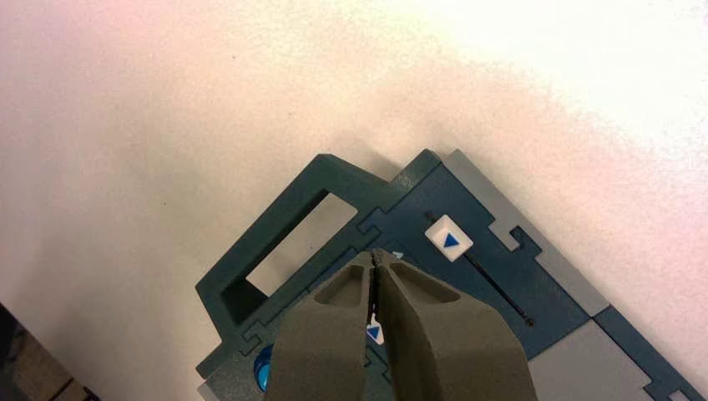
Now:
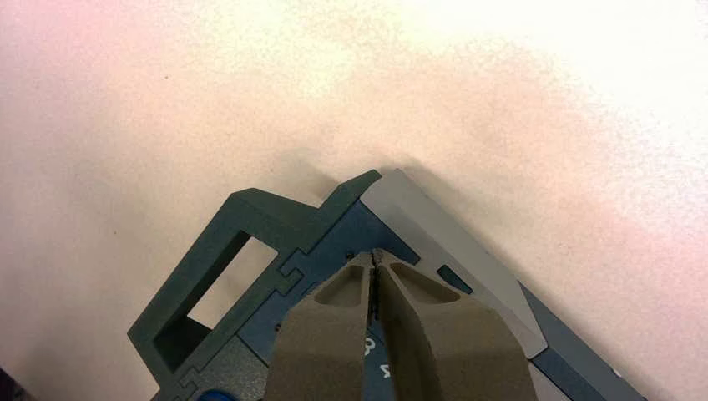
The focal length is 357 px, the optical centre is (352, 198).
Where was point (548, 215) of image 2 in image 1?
[592, 204]
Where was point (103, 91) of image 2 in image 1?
[169, 67]
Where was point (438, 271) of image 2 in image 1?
[510, 233]
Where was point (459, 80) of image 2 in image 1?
[516, 74]
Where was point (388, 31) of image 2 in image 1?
[453, 26]
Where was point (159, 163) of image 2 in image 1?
[217, 138]
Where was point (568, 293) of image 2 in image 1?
[607, 278]
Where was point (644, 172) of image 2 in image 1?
[686, 167]
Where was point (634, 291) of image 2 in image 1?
[671, 279]
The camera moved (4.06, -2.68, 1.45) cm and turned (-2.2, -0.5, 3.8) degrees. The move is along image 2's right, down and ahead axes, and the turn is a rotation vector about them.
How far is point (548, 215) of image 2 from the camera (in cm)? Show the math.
Same point in image 1: (592, 204)
Lens distortion: small
Corrected for the turn = (592, 204) rotated by (2.2, 0.5, -3.8) degrees = (596, 174)
Parallax in x = 596 - 548 = 48 px
Pixels from centre = 596 - 352 = 244 px
Depth = (focal length · move right - pixels from centre · move ahead) / parallax = (357 · 4.06 - 244 · 1.45) / 48 = (1449.42 - 353.8) / 48 = 1095.62 / 48 = 22.8 cm
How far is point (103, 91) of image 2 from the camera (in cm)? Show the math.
Same point in image 1: (169, 67)
Lens distortion: small
Corrected for the turn = (169, 67) rotated by (2.2, 0.5, -3.8) degrees = (162, 64)
Parallax in x = 162 - 103 = 59 px
Pixels from centre = 162 - 352 = -190 px
Depth = (focal length · move right - pixels from centre · move ahead) / parallax = (357 · 4.06 - (-190) · 1.45) / 59 = (1449.42 - (-275.5)) / 59 = 1724.92 / 59 = 29.2 cm
